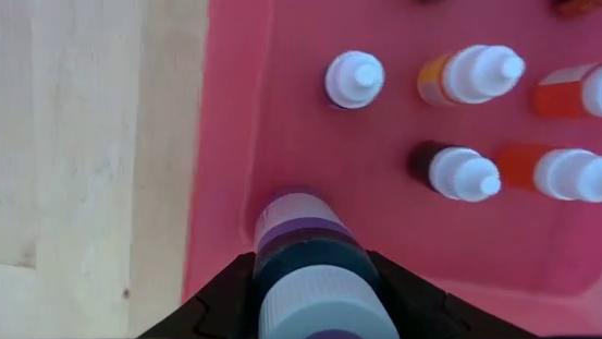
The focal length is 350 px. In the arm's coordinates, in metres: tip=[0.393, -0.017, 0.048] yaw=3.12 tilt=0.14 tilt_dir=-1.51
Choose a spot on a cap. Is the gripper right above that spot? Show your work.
Cap: pixel (322, 294)
Going straight down, the gripper lands at: (304, 261)
Offset right in the picture ≈ 0.000 m
Offset up in the picture ≈ 0.012 m, ignoring height (the point only appears below the landing spot because of the viewpoint)
Picture right, in the arm's axes = (cos(yaw), sin(yaw)) = (cos(3.12), sin(3.12)) = (-1.000, 0.022)
Picture up, in the arm's axes = (-sin(yaw), cos(yaw)) = (-0.022, -1.000)
Move = offset right × picture right + offset up × picture up = 0.000 × (-1.000, 0.022) + 0.012 × (-0.022, -1.000) = (0.000, -0.012) m
New position = tip + move = (0.393, -0.017) + (0.000, -0.012) = (0.393, -0.029) m
Length of the move = √(0.000² + (-0.012)²) = 0.012 m
Lined up (within 0.02 m)? 0.012 < 0.02, so yes
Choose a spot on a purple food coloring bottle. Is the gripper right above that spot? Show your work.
Purple food coloring bottle: pixel (296, 233)
Going straight down, the gripper lands at: (304, 261)
Offset right in the picture ≈ -0.003 m
Offset up in the picture ≈ 0.015 m
Picture right, in the arm's axes = (cos(yaw), sin(yaw)) = (cos(3.12), sin(3.12)) = (-1.000, 0.022)
Picture up, in the arm's axes = (-sin(yaw), cos(yaw)) = (-0.022, -1.000)
Move = offset right × picture right + offset up × picture up = -0.003 × (-1.000, 0.022) + 0.015 × (-0.022, -1.000) = (0.003, -0.015) m
New position = tip + move = (0.393, -0.017) + (0.003, -0.015) = (0.396, -0.032) m
Length of the move = √(0.003² + (-0.015)²) = 0.015 m
Lined up (within 0.02 m)? 0.015 < 0.02, so yes
